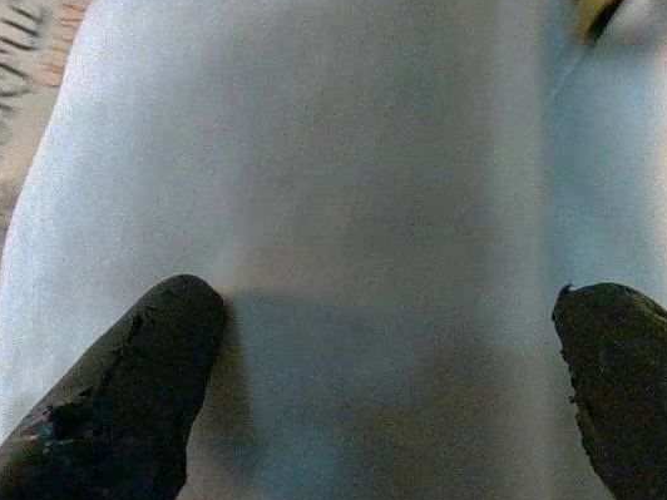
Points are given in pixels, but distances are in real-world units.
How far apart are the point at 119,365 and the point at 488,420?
6.2 cm

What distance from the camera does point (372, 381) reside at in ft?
0.315

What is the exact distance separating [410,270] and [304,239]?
25 mm

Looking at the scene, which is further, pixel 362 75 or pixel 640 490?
pixel 362 75

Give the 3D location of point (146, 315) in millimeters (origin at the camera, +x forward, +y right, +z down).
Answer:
(86, -31, 11)

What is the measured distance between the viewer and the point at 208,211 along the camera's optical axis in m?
0.123

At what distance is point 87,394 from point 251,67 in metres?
0.093

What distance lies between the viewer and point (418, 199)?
0.334 feet

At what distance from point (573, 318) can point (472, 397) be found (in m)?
0.023

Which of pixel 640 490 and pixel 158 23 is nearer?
pixel 640 490

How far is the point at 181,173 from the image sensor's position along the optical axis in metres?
0.130

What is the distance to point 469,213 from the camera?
98mm

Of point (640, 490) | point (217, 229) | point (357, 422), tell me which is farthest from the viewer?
point (217, 229)

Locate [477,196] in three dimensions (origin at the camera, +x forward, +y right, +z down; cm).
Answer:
(9.9, 2.8, -1.0)

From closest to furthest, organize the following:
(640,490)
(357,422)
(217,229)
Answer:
(640,490) → (357,422) → (217,229)

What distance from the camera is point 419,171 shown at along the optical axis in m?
0.103

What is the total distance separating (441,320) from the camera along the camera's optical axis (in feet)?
0.312

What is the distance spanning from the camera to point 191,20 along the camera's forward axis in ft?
0.436

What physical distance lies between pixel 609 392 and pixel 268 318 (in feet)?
0.208

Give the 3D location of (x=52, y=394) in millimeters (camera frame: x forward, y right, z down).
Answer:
(68, -37, 19)

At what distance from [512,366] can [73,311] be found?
0.106 metres

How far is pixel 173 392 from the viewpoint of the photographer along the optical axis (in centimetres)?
7.8

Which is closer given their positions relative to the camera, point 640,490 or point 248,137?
point 640,490
